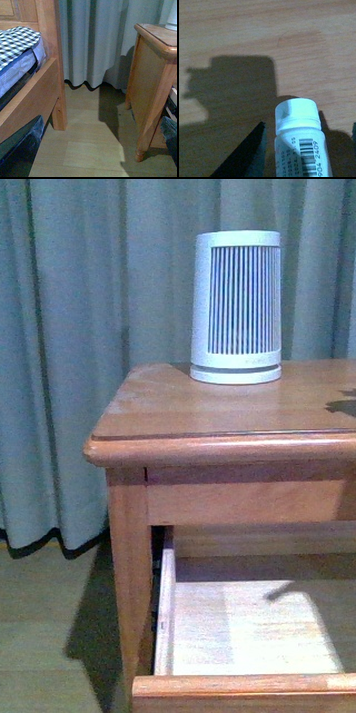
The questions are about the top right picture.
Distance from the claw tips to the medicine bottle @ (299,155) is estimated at 1.3 centimetres.
